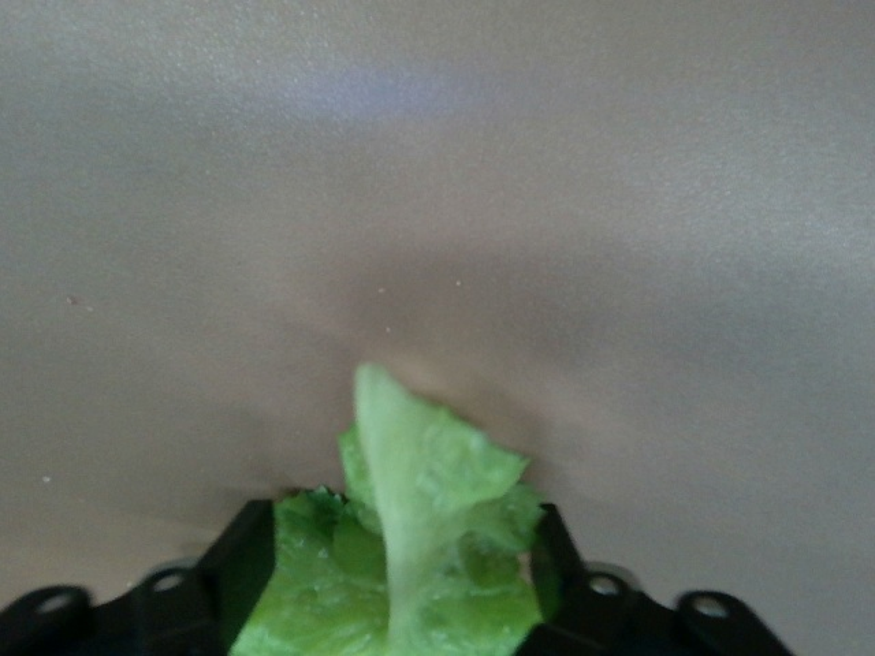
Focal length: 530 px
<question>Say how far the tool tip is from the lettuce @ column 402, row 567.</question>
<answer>About 0.040 metres.</answer>
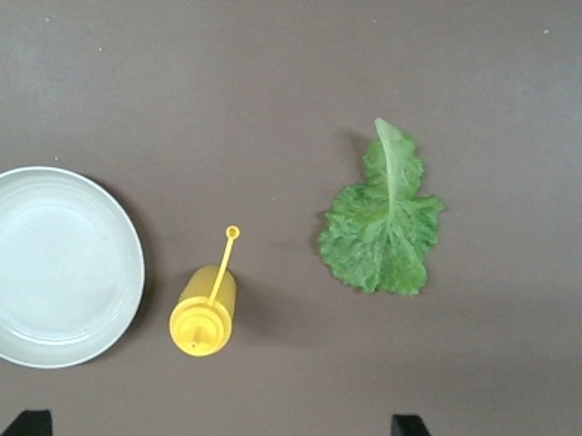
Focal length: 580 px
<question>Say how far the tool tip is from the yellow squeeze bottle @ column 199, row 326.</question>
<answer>About 0.272 metres.</answer>
